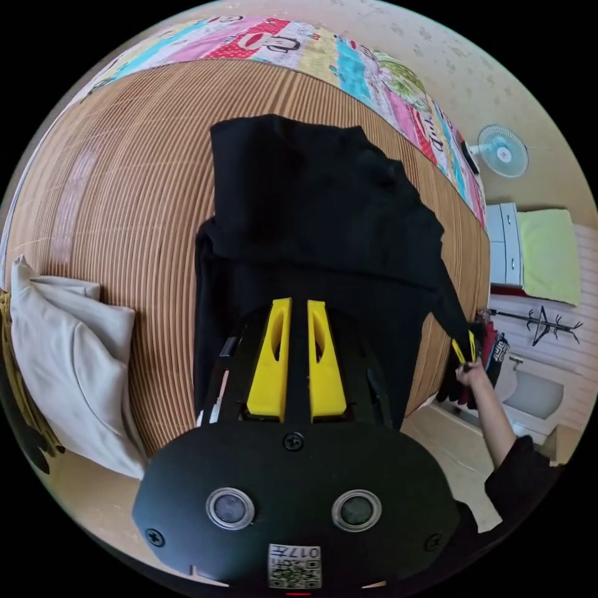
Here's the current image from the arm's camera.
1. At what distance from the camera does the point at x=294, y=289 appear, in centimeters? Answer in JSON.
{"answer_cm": 22.2}
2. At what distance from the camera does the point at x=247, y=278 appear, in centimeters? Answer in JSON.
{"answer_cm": 19.6}
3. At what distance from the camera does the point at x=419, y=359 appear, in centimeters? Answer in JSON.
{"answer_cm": 40.8}
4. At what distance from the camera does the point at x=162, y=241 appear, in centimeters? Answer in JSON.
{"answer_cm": 15.7}
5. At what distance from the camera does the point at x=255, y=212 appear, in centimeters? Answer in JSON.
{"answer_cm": 17.0}
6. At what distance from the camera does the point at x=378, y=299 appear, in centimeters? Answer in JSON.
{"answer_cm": 28.9}
